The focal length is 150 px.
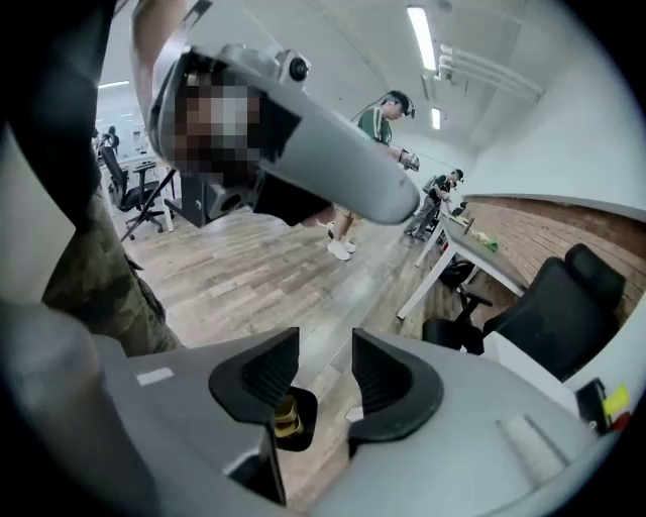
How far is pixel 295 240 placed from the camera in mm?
1714

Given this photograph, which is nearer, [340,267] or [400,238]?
[340,267]

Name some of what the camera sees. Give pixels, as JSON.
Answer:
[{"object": "trousers", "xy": [92, 294]}]

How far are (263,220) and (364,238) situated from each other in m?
1.49

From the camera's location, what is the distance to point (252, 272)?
116.5cm

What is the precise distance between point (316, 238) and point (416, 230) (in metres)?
2.42

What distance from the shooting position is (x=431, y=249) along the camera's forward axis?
109.14 inches

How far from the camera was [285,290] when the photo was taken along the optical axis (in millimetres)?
1111

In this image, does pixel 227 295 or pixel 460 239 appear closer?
pixel 460 239

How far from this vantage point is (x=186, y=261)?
1.03m

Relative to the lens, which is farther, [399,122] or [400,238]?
[399,122]

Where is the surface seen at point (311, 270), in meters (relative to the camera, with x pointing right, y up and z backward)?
(-0.123, -0.141, -1.382)

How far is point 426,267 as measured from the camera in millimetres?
2052

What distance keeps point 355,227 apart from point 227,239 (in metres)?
1.94

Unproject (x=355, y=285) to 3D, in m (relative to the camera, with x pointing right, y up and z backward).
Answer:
(0.282, -0.278, -1.355)

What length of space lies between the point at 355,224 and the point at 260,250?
1.81 metres

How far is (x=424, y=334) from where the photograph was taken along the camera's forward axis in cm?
55.8

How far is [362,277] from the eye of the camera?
58.38 inches
